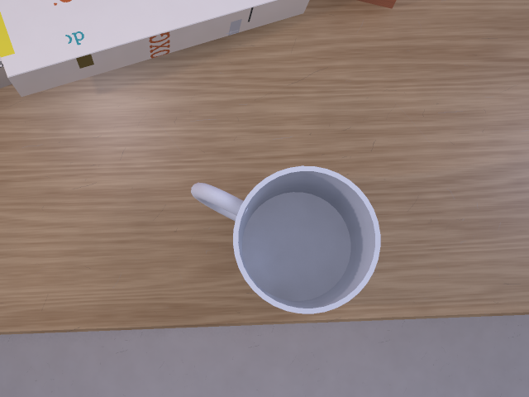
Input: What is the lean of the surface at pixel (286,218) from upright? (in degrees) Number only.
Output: 90
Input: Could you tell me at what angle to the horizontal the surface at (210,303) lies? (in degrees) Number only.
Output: 0
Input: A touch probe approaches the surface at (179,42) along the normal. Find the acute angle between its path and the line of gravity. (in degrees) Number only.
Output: 90
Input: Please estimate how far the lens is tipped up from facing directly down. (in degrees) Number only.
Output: 7
